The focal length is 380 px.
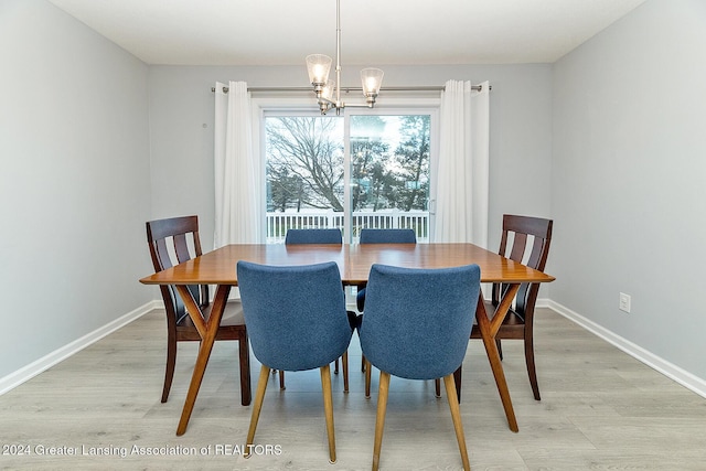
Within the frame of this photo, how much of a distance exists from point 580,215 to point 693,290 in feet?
3.91

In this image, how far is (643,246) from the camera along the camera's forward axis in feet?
8.41

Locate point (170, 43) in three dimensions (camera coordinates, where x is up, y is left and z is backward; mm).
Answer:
(1636, 1556, -3213)

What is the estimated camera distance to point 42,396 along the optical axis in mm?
2096

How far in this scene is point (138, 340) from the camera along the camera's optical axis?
2.97 m

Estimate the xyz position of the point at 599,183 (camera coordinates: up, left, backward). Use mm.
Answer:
(416, -1976, -3021)

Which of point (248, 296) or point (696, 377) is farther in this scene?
point (696, 377)

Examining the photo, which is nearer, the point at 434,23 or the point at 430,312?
the point at 430,312

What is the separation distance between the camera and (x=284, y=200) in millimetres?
3996

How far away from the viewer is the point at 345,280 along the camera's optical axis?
1619mm

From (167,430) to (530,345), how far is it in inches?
74.3

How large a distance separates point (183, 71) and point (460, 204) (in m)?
3.02

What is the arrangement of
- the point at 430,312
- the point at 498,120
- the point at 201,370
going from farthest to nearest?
the point at 498,120 → the point at 201,370 → the point at 430,312

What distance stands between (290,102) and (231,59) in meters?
0.66

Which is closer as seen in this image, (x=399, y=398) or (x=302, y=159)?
(x=399, y=398)

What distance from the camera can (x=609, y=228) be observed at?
2.91m

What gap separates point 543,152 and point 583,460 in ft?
9.69

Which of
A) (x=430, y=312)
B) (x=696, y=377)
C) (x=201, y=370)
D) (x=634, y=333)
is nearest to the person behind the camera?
(x=430, y=312)

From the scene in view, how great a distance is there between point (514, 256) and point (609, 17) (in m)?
1.96

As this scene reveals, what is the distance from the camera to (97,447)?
1.67m

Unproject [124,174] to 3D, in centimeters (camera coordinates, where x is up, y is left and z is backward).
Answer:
(54, 205, -337)

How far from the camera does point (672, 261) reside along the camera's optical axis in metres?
2.34

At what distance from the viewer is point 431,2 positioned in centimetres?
255
